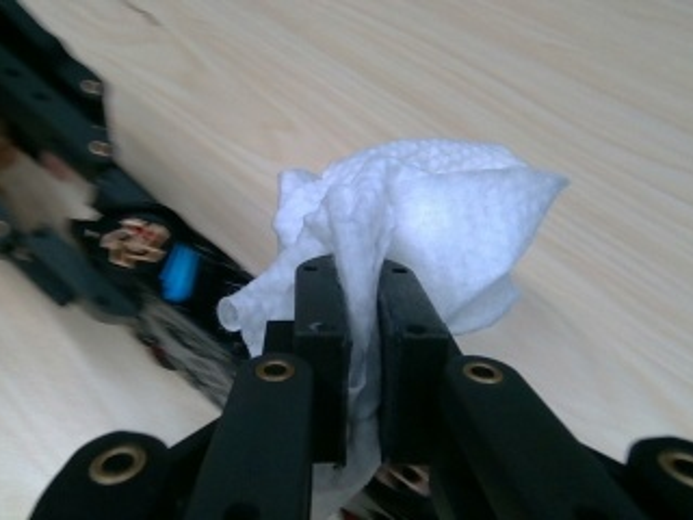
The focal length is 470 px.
Taking depth into account, the point at (x=620, y=445) and the crumpled white tissue near (x=423, y=211) are 4.9 in apart.
By my estimate, the crumpled white tissue near (x=423, y=211) is 4.2 in from the camera.
The point at (x=276, y=280) is at a depth of 3.9 in.
The point at (x=33, y=180) appears at a camera distance of 8.7 in.
Measured from the camera, the point at (x=55, y=425) is 6.3 in away.
